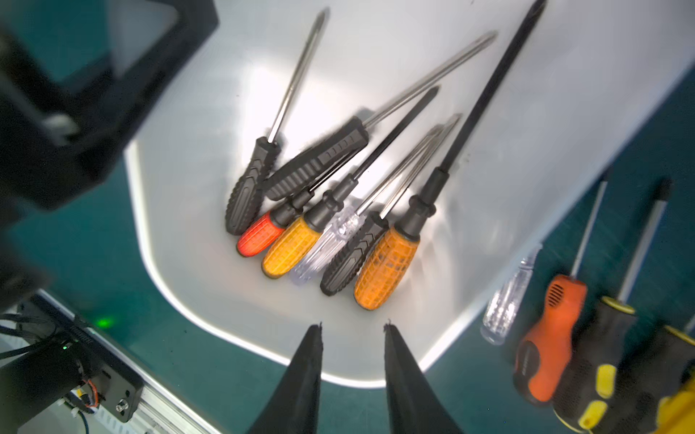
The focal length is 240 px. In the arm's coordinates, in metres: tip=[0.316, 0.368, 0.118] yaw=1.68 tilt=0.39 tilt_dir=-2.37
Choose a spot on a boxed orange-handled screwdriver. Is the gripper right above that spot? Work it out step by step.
Boxed orange-handled screwdriver: pixel (387, 267)
Going straight down, the gripper lands at: (379, 279)
Error right in the picture ≈ 0.005 m
Error up in the picture ≈ 0.009 m
Picture right, in the arm's axes = (cos(yaw), sin(yaw)) = (cos(1.68), sin(1.68)) = (-0.109, 0.994)
Picture up, in the arm's axes = (-sin(yaw), cos(yaw)) = (-0.994, -0.109)
Move = error right × picture right + error up × picture up = 0.005 × (-0.109, 0.994) + 0.009 × (-0.994, -0.109) = (-0.009, 0.004) m
New position = tip + move = (0.316, 0.368) + (-0.009, 0.004) = (0.307, 0.372) m
Length of the move = √((-0.009)² + 0.004²) = 0.010 m
Lined up (within 0.02 m)? 0.010 < 0.02, so yes
